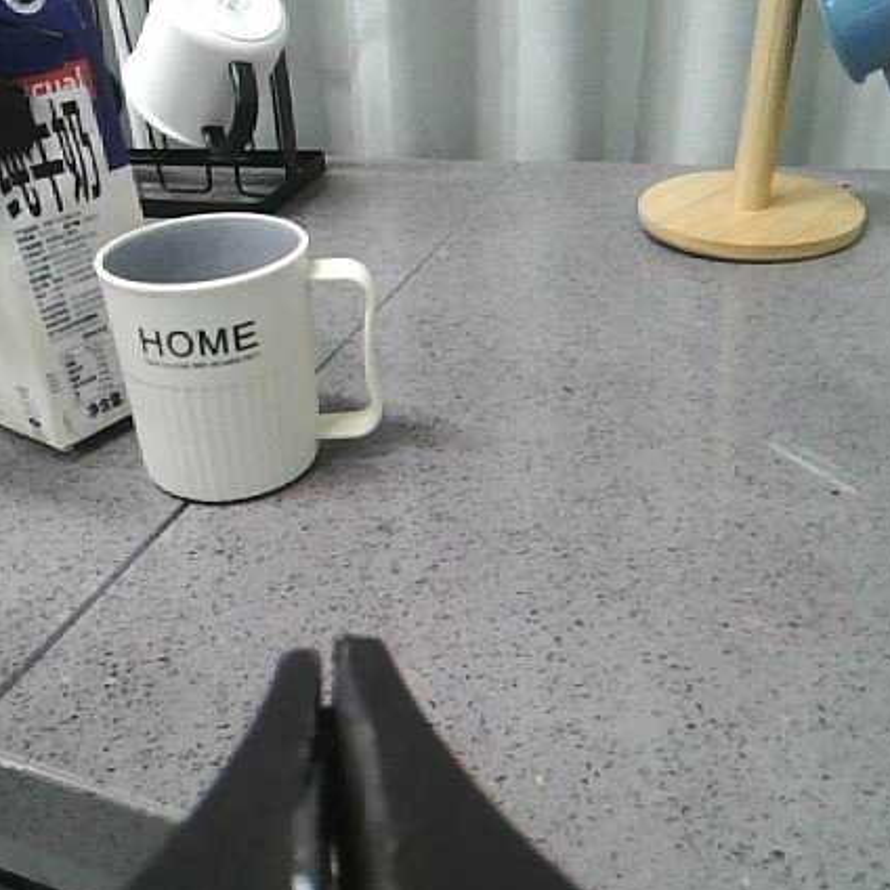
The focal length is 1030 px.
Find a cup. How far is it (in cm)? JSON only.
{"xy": [208, 288], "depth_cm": 36.8}
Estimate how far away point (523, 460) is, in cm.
43.0
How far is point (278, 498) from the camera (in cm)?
42.1
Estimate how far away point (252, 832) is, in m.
0.076
